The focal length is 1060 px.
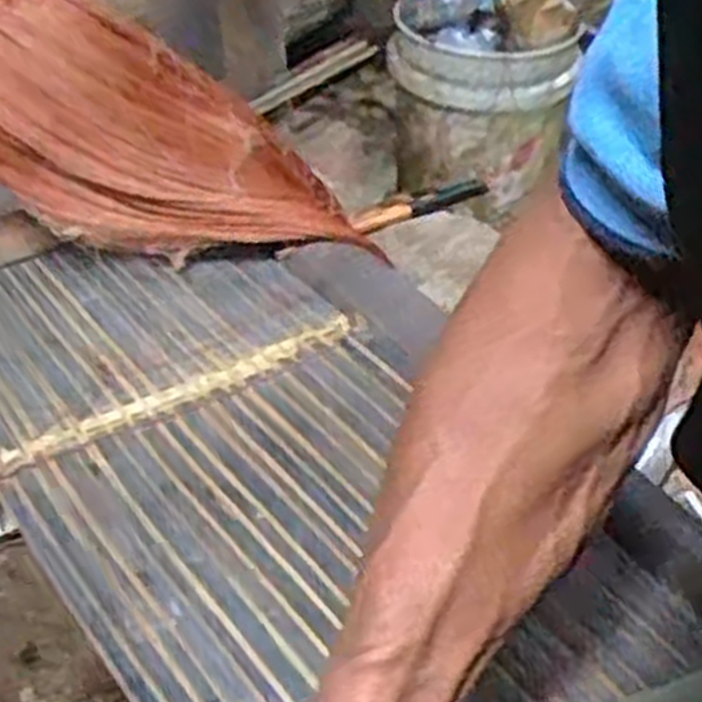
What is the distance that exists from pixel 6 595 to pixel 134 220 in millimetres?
398

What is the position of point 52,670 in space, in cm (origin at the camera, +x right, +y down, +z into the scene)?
(-24.9, 26.7, 88.0)

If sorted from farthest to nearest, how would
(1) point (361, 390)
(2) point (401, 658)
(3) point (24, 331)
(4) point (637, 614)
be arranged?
1. (3) point (24, 331)
2. (1) point (361, 390)
3. (4) point (637, 614)
4. (2) point (401, 658)

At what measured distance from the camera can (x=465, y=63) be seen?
1.605 metres

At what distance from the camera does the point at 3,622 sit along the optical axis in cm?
92.0

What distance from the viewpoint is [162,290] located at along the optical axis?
0.720m

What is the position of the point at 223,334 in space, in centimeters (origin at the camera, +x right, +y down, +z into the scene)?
(-8.0, -1.0, 68.1)

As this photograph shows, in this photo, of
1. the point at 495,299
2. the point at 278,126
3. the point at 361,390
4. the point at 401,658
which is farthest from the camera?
the point at 278,126

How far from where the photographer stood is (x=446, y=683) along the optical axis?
0.330 meters

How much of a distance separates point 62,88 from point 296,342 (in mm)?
240

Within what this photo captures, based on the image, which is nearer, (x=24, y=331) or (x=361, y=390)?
(x=361, y=390)

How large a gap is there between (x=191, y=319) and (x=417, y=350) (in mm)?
151

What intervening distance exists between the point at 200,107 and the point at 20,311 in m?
0.194

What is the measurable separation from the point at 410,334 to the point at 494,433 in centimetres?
32.8

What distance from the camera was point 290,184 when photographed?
758 mm

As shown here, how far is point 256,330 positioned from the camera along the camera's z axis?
0.683 metres

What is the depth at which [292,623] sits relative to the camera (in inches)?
19.26

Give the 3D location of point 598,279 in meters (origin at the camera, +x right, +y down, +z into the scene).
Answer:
(0.082, -0.023, 0.349)

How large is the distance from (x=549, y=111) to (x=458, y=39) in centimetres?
18.3

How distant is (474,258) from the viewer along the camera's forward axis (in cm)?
130.5

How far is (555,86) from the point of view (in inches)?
64.24

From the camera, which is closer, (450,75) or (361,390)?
(361,390)

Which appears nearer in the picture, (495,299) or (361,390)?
(495,299)
